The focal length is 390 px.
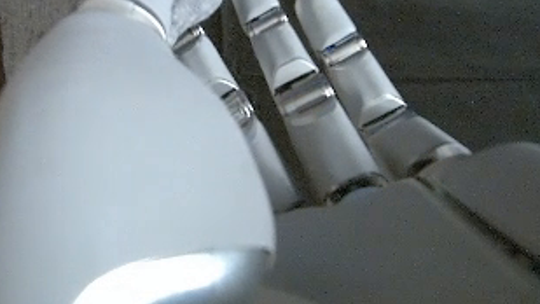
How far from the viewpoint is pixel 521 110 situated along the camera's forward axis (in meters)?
0.538

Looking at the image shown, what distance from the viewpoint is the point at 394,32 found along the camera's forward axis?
1.672ft

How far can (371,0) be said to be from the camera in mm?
495

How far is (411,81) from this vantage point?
0.536 m

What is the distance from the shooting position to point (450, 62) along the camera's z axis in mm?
519

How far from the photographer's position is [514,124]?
0.547 metres

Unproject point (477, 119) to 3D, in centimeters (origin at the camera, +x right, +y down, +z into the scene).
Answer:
(24.1, -4.0, 55.0)

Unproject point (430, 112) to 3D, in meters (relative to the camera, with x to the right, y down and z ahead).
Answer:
(0.192, -0.049, 0.553)

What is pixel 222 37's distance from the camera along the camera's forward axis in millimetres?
549

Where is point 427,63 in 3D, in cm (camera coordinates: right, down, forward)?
(18.0, -10.1, 52.2)

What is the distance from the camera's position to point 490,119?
54.8cm

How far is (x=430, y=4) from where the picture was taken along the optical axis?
1.606 ft
